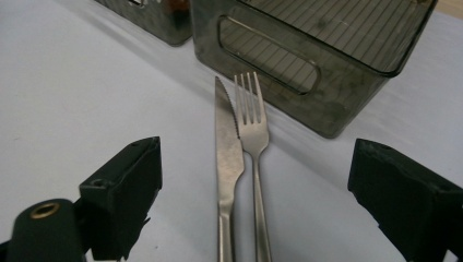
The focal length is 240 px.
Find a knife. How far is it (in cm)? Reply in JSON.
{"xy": [228, 149], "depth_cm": 18.2}
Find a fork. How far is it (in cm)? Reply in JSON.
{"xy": [251, 117], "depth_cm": 19.6}
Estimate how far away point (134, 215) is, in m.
0.07
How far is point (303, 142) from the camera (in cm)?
18.8
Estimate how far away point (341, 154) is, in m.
0.18
